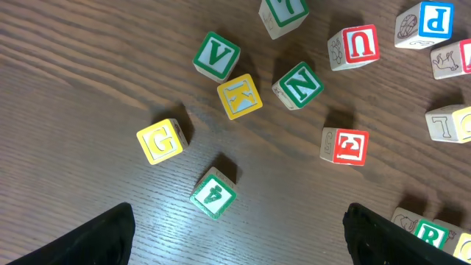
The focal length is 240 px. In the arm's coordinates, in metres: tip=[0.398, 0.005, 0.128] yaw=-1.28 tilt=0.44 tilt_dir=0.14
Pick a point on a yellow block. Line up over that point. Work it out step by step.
Yellow block: pixel (238, 92)
Where the gripper would land: (226, 165)
Offset right in the picture ≈ 0.009 m
Offset up in the picture ≈ 0.065 m
Picture right, in the arm's axes = (cos(yaw), sin(yaw)) = (cos(-1.28), sin(-1.28)) = (0.287, -0.958)
Picture up, in the arm's axes = (-sin(yaw), cos(yaw)) = (0.958, 0.287)
Move = offset right × picture right + offset up × picture up = 0.009 × (0.287, -0.958) + 0.065 × (0.958, 0.287) = (0.065, 0.010) m
New position = tip + move = (0.398, 0.005) + (0.065, 0.010) = (0.463, 0.015) m
Length of the move = √(0.065² + 0.010²) = 0.066 m
Lined up to begin with (within 0.02 m)? 0.066 ≥ 0.02, so no
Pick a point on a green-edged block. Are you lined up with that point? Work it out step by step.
Green-edged block: pixel (213, 197)
Where the gripper would land: (226, 165)
Offset right in the picture ≈ -0.011 m
Offset up in the picture ≈ -0.023 m
Picture right, in the arm's axes = (cos(yaw), sin(yaw)) = (cos(-1.28), sin(-1.28)) = (0.287, -0.958)
Picture up, in the arm's axes = (-sin(yaw), cos(yaw)) = (0.958, 0.287)
Move = offset right × picture right + offset up × picture up = -0.011 × (0.287, -0.958) + (-0.023) × (0.958, 0.287) = (-0.025, 0.004) m
New position = tip + move = (0.398, 0.005) + (-0.025, 0.004) = (0.373, 0.009) m
Length of the move = √((-0.025)² + 0.004²) = 0.025 m
Lined up (within 0.02 m)? 0.025 ≥ 0.02, so no
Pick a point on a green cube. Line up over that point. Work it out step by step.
Green cube: pixel (216, 58)
Where the gripper would land: (226, 165)
Offset right in the picture ≈ -0.009 m
Offset up in the picture ≈ 0.092 m
Picture right, in the arm's axes = (cos(yaw), sin(yaw)) = (cos(-1.28), sin(-1.28)) = (0.287, -0.958)
Picture up, in the arm's axes = (-sin(yaw), cos(yaw)) = (0.958, 0.287)
Move = offset right × picture right + offset up × picture up = -0.009 × (0.287, -0.958) + 0.092 × (0.958, 0.287) = (0.086, 0.035) m
New position = tip + move = (0.398, 0.005) + (0.086, 0.035) = (0.484, 0.040) m
Length of the move = √(0.086² + 0.035²) = 0.093 m
Lined up to begin with (within 0.02 m)? 0.093 ≥ 0.02, so no
